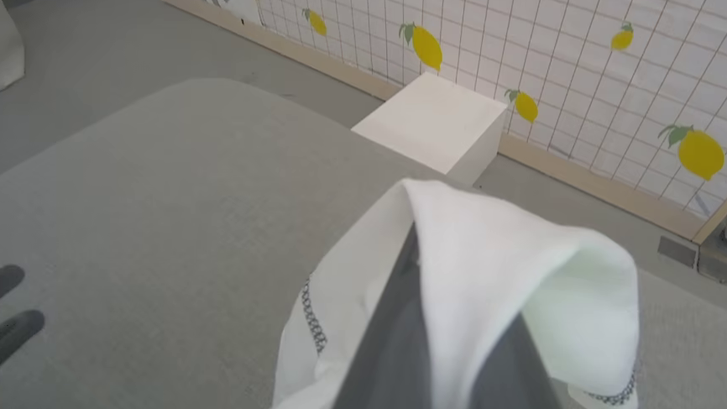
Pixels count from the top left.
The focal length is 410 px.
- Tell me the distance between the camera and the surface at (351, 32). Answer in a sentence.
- Looking through the camera, the surface at (351, 32) is about 39.0 inches away.
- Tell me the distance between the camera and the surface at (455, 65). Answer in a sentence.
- Looking through the camera, the surface at (455, 65) is about 33.5 inches away.
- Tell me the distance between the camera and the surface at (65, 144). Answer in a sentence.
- Looking through the camera, the surface at (65, 144) is about 19.7 inches away.
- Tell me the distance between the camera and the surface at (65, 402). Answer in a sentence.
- Looking through the camera, the surface at (65, 402) is about 12.0 inches away.
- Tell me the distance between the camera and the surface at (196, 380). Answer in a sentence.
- Looking through the camera, the surface at (196, 380) is about 11.9 inches away.
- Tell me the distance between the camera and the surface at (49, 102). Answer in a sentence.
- Looking through the camera, the surface at (49, 102) is about 46.2 inches away.
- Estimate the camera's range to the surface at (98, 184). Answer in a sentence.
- The surface at (98, 184) is at a depth of 17.5 inches.
